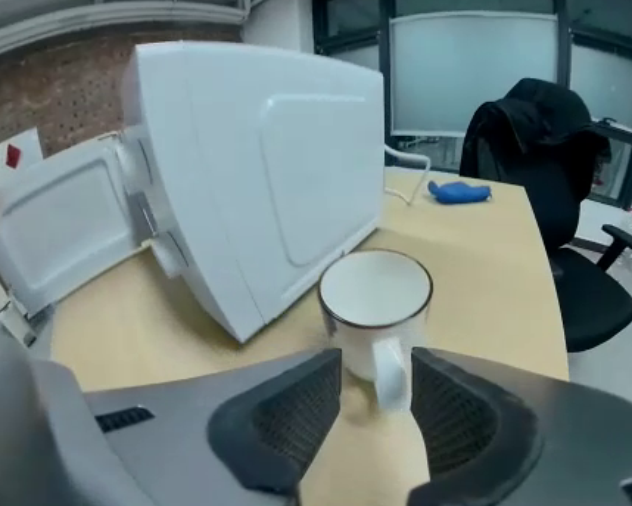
(1) What is the depth value of the spot at [363, 241] (mm)? Leave out the unit.
Solution: 351
(2) What is the depth value of the spot at [417, 210] (mm)? Leave out the unit.
Solution: 416
(3) What is the depth value of the spot at [317, 137] (mm)? Leave out the unit.
Solution: 211
(4) What is the depth value of the spot at [276, 56] (mm)? Leave out the unit.
Solution: 153
(5) What is the depth value of the spot at [230, 202] (mm)? Leave out the unit.
Solution: 174
